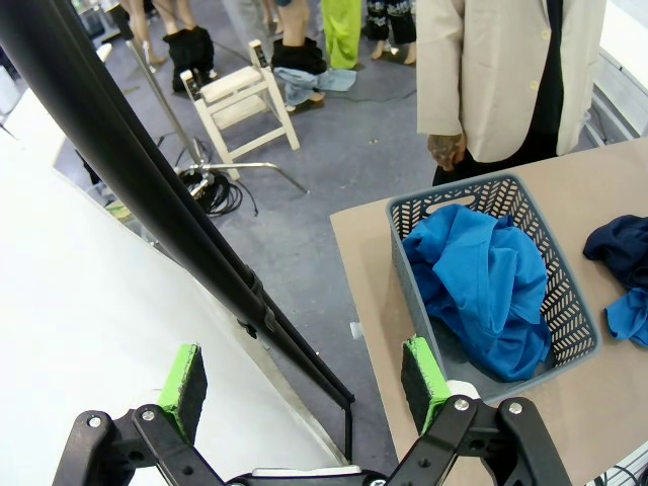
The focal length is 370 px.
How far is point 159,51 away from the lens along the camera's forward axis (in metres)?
2.873

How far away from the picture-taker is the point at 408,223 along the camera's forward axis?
550 millimetres

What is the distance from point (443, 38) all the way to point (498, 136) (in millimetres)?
227

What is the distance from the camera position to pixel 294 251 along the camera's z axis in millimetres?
1647

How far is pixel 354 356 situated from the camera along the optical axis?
1389mm

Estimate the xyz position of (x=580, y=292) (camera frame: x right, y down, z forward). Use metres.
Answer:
(0.345, 0.056, 0.394)

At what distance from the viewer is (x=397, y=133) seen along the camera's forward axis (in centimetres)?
190.9

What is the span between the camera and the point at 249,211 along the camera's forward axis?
5.905ft

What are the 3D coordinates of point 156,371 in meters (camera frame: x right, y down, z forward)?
(-0.322, 0.242, 0.657)

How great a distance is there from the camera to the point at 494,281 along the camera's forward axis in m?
0.413

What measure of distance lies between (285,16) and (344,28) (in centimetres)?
53.0

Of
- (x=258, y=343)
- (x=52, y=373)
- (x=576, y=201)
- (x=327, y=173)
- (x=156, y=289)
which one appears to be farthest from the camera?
(x=327, y=173)

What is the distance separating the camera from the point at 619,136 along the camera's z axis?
1702 millimetres

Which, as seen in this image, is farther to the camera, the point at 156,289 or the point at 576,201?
the point at 156,289

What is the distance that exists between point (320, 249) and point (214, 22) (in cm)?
278.1

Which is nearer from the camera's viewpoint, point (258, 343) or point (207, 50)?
point (258, 343)

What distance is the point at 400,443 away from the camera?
0.456 meters

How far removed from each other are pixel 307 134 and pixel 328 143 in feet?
0.493

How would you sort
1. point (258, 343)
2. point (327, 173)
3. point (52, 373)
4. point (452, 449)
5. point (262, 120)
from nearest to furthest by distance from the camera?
1. point (452, 449)
2. point (52, 373)
3. point (258, 343)
4. point (327, 173)
5. point (262, 120)

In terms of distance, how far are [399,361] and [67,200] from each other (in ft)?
3.000

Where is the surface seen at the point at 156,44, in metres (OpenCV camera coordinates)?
(-1.567, -1.994, 2.932)

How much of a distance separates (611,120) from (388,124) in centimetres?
157.2

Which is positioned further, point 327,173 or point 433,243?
point 327,173
